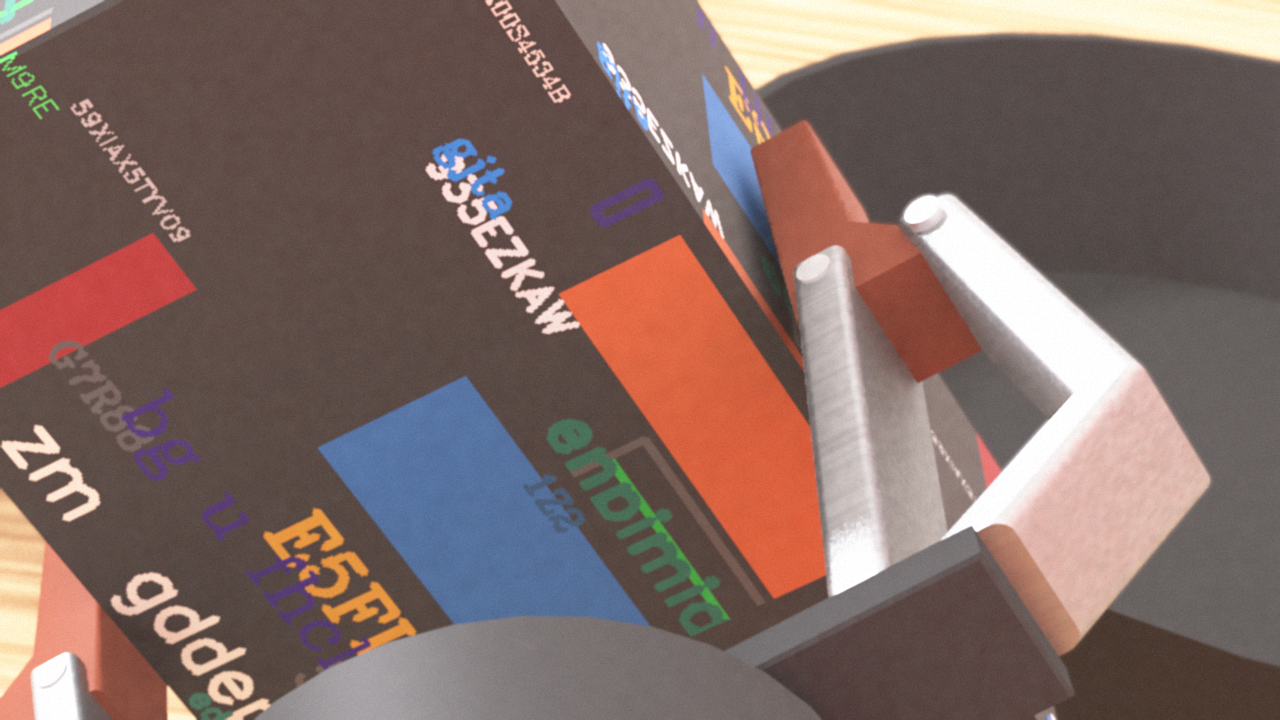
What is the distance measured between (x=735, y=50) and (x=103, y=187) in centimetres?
41.8

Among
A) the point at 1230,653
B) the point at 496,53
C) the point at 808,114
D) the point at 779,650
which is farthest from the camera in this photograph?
the point at 808,114

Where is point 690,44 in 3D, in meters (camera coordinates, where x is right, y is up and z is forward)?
(0.007, 0.042, 0.528)

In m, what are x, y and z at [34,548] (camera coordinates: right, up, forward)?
(-0.100, -0.031, 0.662)

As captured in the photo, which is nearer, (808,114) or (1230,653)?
(1230,653)

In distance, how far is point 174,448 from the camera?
1.664 feet

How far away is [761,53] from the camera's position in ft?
2.925

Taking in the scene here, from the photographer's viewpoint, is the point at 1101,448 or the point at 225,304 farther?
the point at 225,304

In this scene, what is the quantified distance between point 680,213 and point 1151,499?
74 mm

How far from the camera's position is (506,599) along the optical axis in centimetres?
52.5

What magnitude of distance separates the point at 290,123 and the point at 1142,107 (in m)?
0.372

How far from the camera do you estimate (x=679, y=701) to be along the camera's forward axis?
41.8 cm

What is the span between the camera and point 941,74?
80.2 cm

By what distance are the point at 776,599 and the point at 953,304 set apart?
5.7 centimetres

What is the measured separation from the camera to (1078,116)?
81.7cm

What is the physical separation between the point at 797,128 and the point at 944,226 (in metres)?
0.042

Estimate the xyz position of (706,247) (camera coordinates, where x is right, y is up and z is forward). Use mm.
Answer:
(8, 14, 493)

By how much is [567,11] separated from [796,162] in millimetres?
51

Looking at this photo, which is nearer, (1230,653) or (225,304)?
(225,304)

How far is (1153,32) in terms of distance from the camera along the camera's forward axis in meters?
0.945

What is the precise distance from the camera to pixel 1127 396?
445 mm

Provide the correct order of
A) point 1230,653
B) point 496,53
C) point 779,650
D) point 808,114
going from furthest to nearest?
point 808,114 → point 1230,653 → point 496,53 → point 779,650

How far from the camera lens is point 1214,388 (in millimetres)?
784
